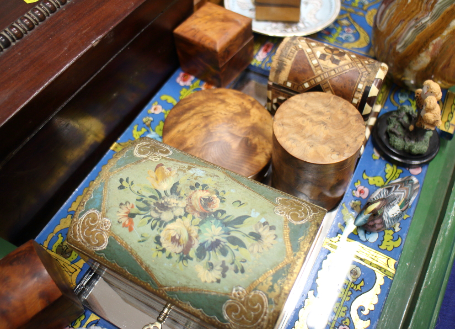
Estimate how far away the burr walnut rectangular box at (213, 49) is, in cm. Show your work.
Opposite edges: (214, 3), (214, 85)
Actual span ≈ 9.8 cm
Span in the image = 85 − 3 = 82 px
Focal length ≈ 380 px
Distance = focal length × actual span ÷ span in the image = 380 × 9.8 ÷ 82 = 45.4 cm
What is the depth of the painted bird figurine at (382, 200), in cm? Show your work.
Opposite edges: (409, 175), (372, 231)
Actual span ≈ 6.2 cm
Span in the image = √((409 − 372)² + (231 − 175)²) = 67 px
Distance = focal length × actual span ÷ span in the image = 380 × 6.2 ÷ 67 = 35.2 cm
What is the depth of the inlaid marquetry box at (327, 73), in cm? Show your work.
Opposite edges: (268, 78), (384, 78)
Actual span ≈ 11.7 cm
Span in the image = 384 − 268 = 116 px
Distance = focal length × actual span ÷ span in the image = 380 × 11.7 ÷ 116 = 38.3 cm
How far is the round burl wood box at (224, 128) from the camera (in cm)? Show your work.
Opposite edges: (166, 116), (270, 158)
Actual span ≈ 11.7 cm
Span in the image = √((270 − 166)² + (158 − 116)²) = 112 px
Distance = focal length × actual span ÷ span in the image = 380 × 11.7 ÷ 112 = 39.7 cm
